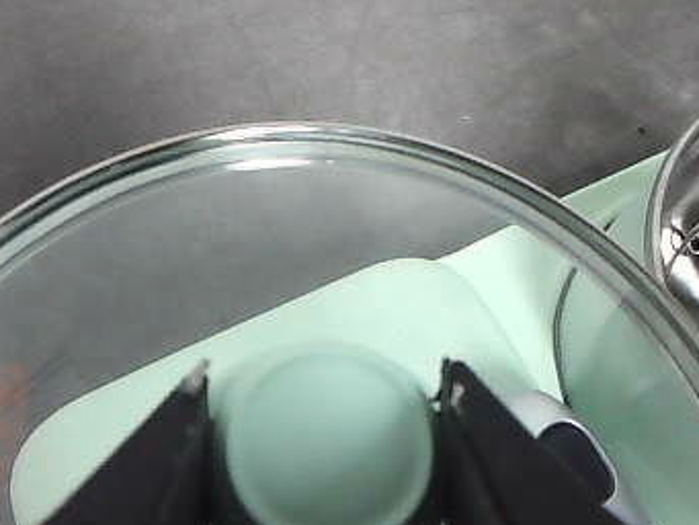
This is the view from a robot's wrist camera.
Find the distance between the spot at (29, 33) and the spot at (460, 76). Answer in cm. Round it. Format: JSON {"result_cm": 21}
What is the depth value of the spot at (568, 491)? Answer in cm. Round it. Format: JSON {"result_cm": 9}
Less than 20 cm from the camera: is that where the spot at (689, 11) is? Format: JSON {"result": false}
